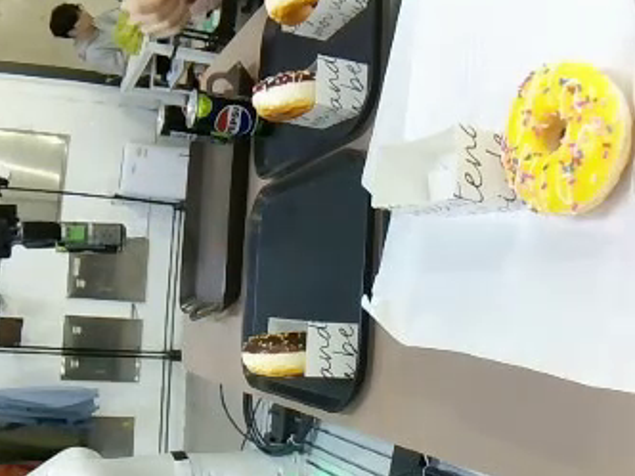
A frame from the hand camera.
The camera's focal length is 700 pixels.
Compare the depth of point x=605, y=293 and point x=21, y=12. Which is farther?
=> point x=21, y=12
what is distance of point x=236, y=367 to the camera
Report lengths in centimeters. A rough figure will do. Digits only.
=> 97
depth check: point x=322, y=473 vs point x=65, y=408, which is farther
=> point x=65, y=408
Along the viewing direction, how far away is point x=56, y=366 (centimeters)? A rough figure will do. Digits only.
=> 395
